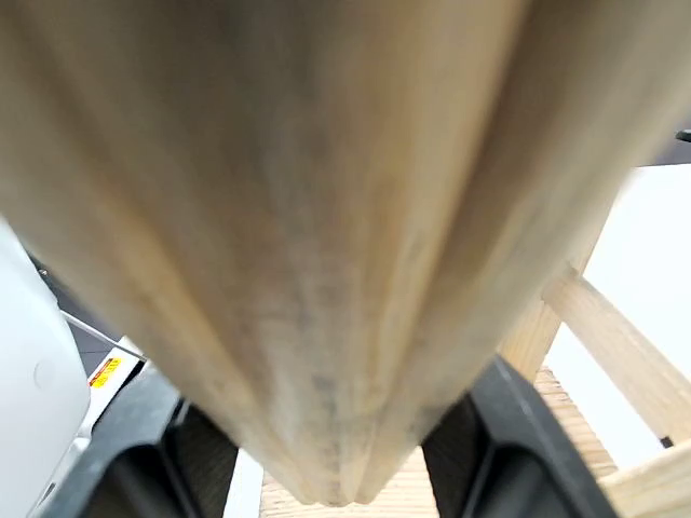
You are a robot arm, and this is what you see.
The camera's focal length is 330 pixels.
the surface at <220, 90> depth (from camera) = 3 cm
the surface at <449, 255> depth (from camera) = 4 cm
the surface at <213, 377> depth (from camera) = 6 cm
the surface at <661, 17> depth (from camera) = 3 cm
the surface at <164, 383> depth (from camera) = 6 cm
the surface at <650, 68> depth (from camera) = 3 cm
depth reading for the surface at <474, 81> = 3 cm
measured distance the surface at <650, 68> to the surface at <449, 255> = 3 cm
